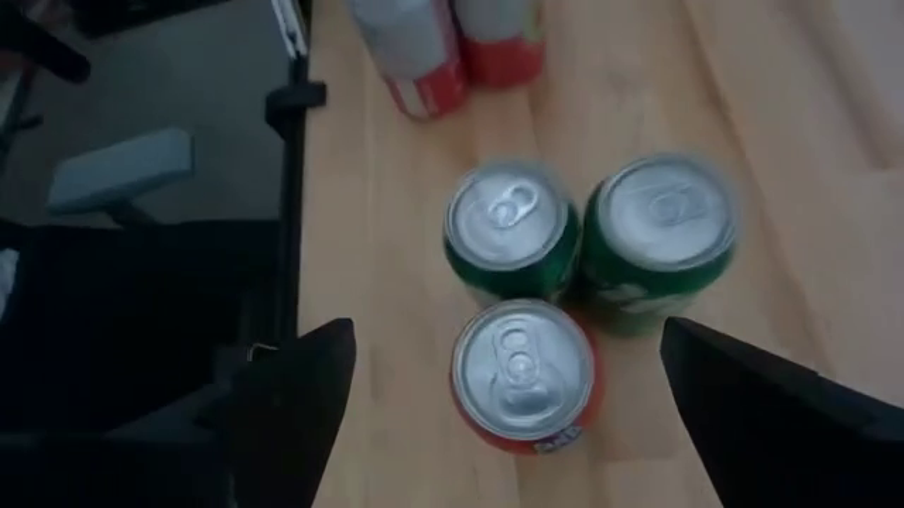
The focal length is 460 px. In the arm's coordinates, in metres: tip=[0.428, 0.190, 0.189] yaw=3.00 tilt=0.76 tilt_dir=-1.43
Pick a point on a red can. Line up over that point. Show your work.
Red can: at (523, 380)
Spot straight below the gripper: (534, 373)
Gap right in the image ≈ -0.005 m
Gap up in the image ≈ -0.003 m
Image right, in the arm's axes = (cos(yaw), sin(yaw)) = (cos(3.00), sin(3.00)) = (-0.990, 0.141)
Image up, in the arm's axes = (-sin(yaw), cos(yaw)) = (-0.141, -0.990)
Move = gap right × image right + gap up × image up = -0.005 × (-0.990, 0.141) + (-0.003) × (-0.141, -0.990) = (0.005, 0.002) m
New position = tip + move = (0.428, 0.190) + (0.005, 0.002) = (0.433, 0.192) m
Length of the move = √(0.005² + 0.002²) = 0.005 m
Lined up before the move (within 0.02 m)? 0.005 < 0.02, so yes
